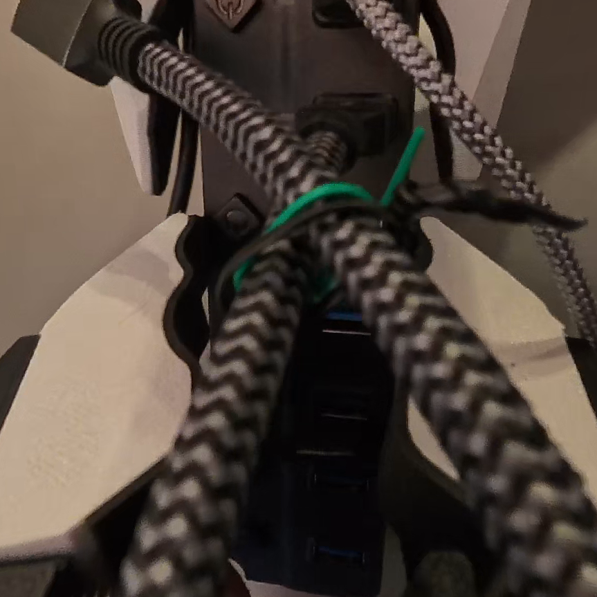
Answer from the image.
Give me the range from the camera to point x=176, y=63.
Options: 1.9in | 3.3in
3.3in
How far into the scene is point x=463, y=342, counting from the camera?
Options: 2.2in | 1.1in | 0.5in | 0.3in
2.2in
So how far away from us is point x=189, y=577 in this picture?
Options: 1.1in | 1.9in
1.9in
